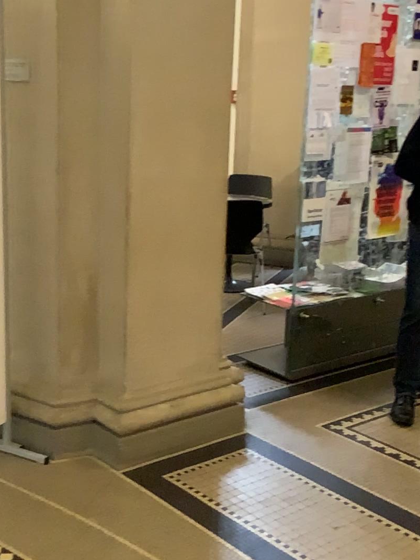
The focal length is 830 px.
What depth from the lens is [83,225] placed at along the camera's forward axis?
3436mm

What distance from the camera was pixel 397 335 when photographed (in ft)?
15.3

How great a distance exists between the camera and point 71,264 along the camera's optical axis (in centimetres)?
347

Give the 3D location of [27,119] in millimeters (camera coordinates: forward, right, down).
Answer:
(3379, -741, -656)

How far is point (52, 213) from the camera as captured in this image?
343cm

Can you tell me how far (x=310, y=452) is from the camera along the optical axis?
12.1ft

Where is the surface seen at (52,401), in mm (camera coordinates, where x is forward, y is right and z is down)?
(3588, -685, 526)

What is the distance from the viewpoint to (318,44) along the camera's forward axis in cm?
424

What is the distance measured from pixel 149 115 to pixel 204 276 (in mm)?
762

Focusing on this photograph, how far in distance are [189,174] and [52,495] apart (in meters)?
1.41

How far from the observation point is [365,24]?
440 centimetres

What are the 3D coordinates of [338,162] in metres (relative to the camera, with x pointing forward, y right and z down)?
(4.49, 0.69, -0.63)

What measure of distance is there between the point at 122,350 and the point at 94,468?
0.49 metres

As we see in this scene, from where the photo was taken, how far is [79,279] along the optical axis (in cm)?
349

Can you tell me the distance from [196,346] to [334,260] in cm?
122

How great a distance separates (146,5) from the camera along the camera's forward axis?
320 cm

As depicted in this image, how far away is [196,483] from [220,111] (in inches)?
60.7
